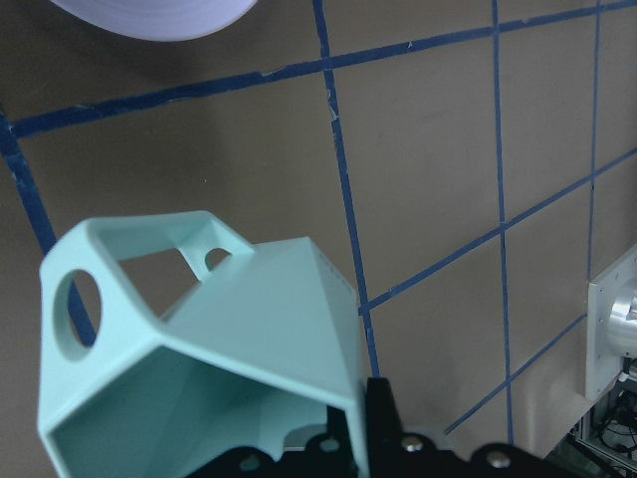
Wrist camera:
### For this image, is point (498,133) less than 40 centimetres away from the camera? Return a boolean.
False

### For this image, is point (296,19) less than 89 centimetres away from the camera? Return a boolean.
True

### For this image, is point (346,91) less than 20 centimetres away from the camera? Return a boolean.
False

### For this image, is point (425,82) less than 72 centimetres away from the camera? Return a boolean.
True

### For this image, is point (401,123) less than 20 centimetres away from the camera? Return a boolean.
False

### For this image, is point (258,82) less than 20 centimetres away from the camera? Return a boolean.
False

